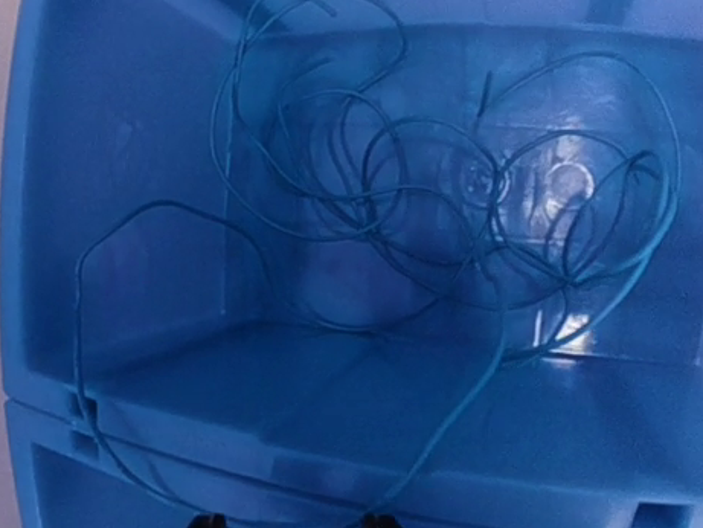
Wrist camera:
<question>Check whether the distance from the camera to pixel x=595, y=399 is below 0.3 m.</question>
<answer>Yep.</answer>
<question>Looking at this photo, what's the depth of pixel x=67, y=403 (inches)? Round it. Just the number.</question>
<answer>5</answer>
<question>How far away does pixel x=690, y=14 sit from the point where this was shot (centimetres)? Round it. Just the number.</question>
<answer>14</answer>
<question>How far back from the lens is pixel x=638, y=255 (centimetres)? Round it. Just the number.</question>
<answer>18</answer>
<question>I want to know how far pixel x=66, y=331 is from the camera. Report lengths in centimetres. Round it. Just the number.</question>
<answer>14</answer>
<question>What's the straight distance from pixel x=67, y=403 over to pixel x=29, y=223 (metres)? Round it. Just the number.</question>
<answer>0.05</answer>
